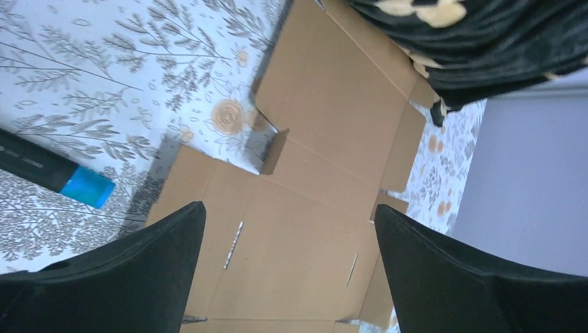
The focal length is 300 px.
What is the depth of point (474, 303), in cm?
6.7
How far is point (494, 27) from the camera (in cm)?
33.7
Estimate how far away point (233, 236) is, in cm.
36.1
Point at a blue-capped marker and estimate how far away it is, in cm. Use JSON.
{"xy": [27, 159], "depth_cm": 21.9}
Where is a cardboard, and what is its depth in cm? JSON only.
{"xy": [290, 275], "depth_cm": 43.2}
